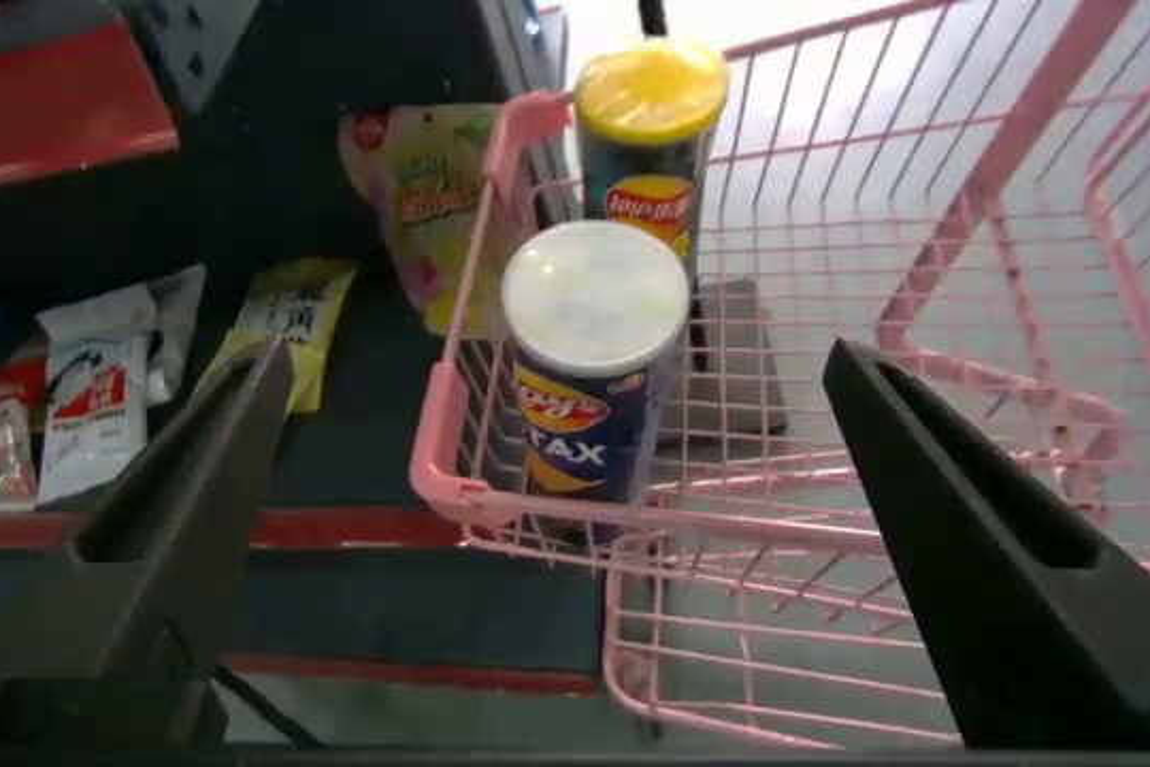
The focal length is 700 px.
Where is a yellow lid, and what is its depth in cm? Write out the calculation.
Pixel: (654, 86)
Opposite edges: (576, 91), (727, 91)
Apparent size = 727 − 576 = 151 px
Physical size ≈ 6.8 cm
Distance from the camera = focal length × physical size / apparent size = 700 × 6.8 / 151 = 31.5 cm
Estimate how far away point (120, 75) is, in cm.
24.1
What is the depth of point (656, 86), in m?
0.313
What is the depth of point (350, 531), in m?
0.612
